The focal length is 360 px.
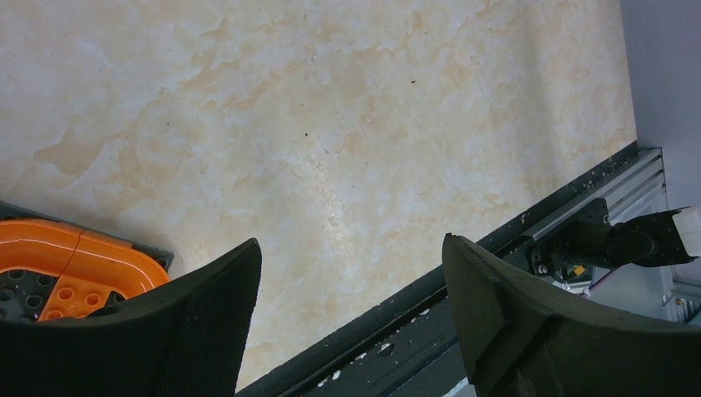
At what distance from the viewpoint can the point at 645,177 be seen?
0.66 metres

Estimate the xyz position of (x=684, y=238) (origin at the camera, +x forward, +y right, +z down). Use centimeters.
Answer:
(40.9, 37.9, 4.6)

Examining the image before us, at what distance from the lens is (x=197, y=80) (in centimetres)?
29.6

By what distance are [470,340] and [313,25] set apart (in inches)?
12.54

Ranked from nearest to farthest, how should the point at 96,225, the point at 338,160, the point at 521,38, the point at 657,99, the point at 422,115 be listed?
the point at 96,225
the point at 338,160
the point at 422,115
the point at 521,38
the point at 657,99

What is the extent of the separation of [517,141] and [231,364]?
478 mm

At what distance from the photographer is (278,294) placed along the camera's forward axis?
34.2 cm

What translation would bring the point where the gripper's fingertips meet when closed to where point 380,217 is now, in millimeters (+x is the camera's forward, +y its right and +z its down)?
(241, 26, 1)

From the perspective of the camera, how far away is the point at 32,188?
25.1 centimetres

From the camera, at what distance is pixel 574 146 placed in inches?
21.66

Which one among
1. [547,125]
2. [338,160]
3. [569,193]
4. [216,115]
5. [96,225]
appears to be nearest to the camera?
[96,225]

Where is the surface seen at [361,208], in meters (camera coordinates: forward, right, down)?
(0.379, 0.006, 0.010)

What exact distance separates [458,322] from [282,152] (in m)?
0.25

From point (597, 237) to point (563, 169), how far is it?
0.362 ft

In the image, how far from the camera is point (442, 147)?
426 millimetres

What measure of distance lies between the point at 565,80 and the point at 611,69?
0.426 ft

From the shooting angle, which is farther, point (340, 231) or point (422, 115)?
point (422, 115)

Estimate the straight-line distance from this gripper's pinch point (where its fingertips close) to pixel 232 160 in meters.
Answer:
0.20

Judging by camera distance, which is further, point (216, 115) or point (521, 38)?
point (521, 38)

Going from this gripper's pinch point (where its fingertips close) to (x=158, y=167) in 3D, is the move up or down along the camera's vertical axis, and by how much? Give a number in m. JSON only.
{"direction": "up", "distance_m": 0.044}

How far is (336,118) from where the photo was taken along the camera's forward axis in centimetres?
35.8

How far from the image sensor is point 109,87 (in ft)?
0.88

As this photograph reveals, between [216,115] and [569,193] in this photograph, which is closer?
[216,115]

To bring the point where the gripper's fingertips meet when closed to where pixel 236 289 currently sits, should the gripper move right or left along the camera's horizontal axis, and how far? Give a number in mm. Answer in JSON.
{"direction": "left", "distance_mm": 37}

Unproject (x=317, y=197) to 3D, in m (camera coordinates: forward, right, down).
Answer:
(0.354, -0.039, -0.001)

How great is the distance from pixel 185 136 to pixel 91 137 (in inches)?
2.54

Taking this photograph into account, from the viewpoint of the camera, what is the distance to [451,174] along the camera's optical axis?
436 millimetres
